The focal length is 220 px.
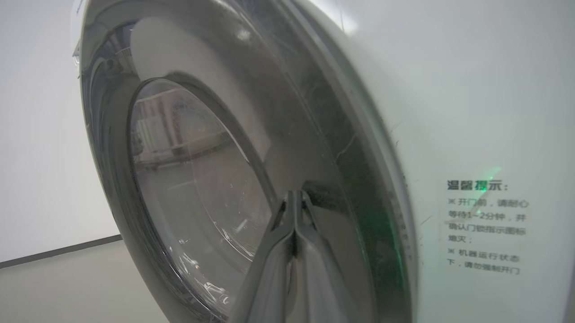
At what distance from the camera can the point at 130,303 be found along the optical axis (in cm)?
85.3

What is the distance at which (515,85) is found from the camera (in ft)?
0.310

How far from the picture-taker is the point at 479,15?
9.4 cm

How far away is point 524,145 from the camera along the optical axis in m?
0.098

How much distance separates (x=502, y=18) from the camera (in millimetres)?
90

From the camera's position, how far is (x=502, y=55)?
9.4 cm

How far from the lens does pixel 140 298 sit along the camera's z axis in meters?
0.868

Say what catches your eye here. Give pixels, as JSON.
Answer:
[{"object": "printed label", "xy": [485, 226]}, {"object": "plain pale wall", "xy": [41, 135]}]

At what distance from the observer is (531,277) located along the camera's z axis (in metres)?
0.107
